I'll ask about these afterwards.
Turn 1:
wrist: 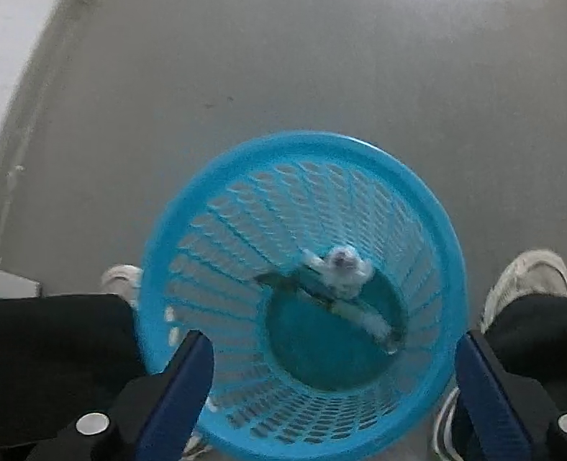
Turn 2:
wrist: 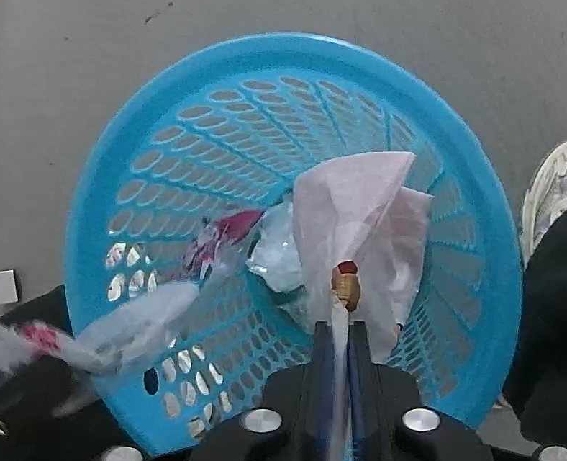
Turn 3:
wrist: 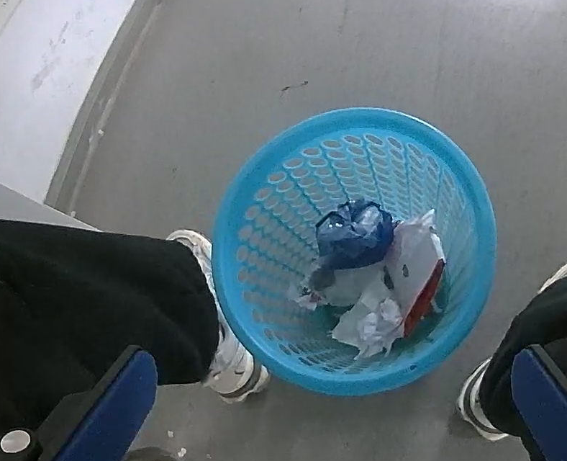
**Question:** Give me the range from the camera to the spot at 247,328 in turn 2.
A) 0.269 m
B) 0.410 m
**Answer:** B) 0.410 m

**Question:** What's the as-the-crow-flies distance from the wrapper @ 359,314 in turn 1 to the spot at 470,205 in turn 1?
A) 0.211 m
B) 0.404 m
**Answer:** A) 0.211 m

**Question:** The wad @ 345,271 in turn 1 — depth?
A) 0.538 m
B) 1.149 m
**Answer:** A) 0.538 m

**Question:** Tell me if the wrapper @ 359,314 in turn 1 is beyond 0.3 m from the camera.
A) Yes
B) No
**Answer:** A) Yes

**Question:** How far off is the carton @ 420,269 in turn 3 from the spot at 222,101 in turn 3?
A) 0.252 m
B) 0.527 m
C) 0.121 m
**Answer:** B) 0.527 m

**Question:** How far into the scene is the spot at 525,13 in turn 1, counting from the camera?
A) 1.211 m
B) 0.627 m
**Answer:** B) 0.627 m

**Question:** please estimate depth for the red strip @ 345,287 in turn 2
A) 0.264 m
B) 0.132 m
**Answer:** B) 0.132 m

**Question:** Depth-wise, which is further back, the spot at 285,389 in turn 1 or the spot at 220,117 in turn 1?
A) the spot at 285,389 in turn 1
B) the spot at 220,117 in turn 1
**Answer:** B) the spot at 220,117 in turn 1

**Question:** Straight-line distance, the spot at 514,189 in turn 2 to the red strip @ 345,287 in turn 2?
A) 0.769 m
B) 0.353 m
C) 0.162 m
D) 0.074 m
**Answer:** B) 0.353 m

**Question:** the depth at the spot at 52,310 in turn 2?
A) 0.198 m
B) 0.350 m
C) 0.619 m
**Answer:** B) 0.350 m

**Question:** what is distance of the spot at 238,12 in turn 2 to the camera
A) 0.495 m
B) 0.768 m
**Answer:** A) 0.495 m

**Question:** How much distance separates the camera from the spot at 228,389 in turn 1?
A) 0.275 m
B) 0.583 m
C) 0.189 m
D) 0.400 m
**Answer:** D) 0.400 m

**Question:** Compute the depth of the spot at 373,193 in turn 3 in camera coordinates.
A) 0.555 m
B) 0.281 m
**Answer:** A) 0.555 m

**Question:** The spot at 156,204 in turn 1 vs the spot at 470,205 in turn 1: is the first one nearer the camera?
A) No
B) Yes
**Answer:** A) No

